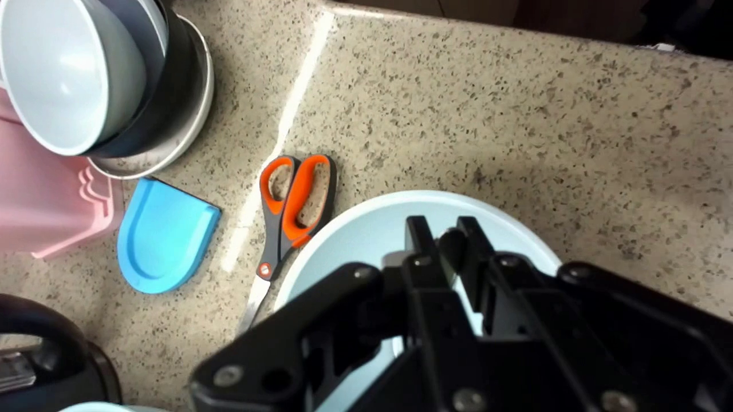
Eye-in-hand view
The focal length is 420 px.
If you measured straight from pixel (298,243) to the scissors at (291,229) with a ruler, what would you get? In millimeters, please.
14 millimeters
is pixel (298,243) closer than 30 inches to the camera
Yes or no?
Yes
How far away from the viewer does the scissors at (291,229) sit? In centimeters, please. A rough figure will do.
35 centimeters
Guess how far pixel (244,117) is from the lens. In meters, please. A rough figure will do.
0.40 meters
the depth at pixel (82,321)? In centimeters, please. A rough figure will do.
44 centimeters
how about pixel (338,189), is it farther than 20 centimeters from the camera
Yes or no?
Yes
